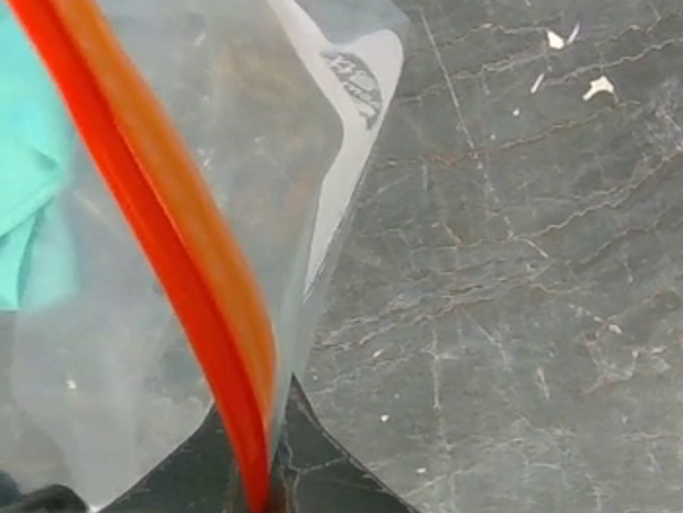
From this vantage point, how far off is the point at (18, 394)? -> Looking through the camera, the point at (18, 394) is about 37.8 centimeters away.
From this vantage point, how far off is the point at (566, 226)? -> Looking through the camera, the point at (566, 226) is about 30.4 centimeters away.
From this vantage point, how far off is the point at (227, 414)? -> Looking through the camera, the point at (227, 414) is about 10.6 centimeters away.
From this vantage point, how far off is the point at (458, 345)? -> Looking through the camera, the point at (458, 345) is about 31.4 centimeters away.
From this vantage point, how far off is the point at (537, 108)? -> Looking through the camera, the point at (537, 108) is about 30.7 centimeters away.
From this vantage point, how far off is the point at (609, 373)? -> Looking through the camera, the point at (609, 373) is about 29.8 centimeters away.
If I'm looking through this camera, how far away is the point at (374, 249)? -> The distance from the camera to the point at (374, 249) comes out to 32.3 centimeters.
